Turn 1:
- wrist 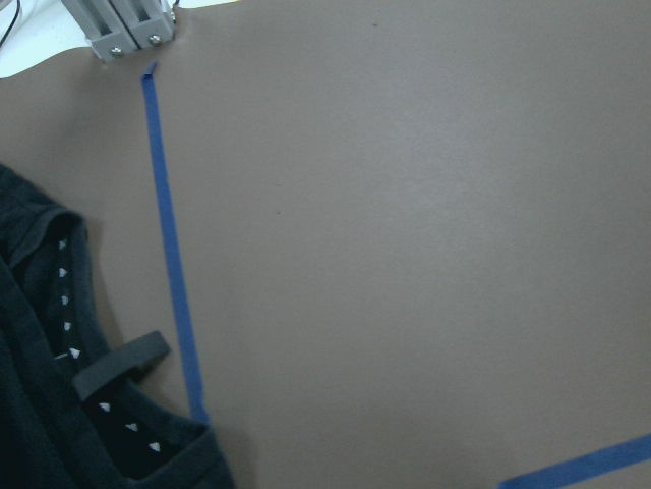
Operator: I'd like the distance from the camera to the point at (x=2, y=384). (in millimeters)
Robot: The camera sees the point at (x=2, y=384) at a depth of 279 millimetres.
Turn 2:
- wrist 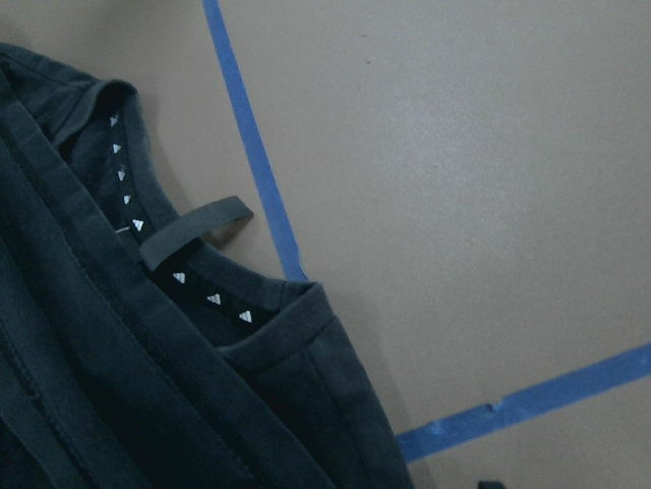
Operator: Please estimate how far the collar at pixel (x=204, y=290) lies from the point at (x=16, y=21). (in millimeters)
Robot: The real-world distance between the collar at pixel (x=204, y=290) and the point at (x=16, y=21) is approximately 287 millimetres.
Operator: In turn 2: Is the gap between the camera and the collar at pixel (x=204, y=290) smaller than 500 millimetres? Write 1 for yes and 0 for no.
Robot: 1
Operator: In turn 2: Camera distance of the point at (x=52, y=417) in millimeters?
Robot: The distance from the camera to the point at (x=52, y=417) is 194 millimetres.
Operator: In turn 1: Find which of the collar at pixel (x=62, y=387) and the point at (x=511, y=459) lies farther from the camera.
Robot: In terms of distance to the camera, between the collar at pixel (x=62, y=387) and the point at (x=511, y=459) the larger belongs to the collar at pixel (x=62, y=387).
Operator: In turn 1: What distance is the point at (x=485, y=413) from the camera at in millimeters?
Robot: The point at (x=485, y=413) lies at roughly 238 millimetres from the camera.
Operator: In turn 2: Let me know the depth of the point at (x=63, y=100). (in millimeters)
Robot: In camera coordinates, the point at (x=63, y=100) has a depth of 283 millimetres.
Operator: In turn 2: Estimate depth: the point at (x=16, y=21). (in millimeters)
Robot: In camera coordinates, the point at (x=16, y=21) has a depth of 345 millimetres.
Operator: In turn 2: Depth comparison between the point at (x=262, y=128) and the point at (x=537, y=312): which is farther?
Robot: Between the point at (x=262, y=128) and the point at (x=537, y=312), the more distant from the lens is the point at (x=262, y=128).
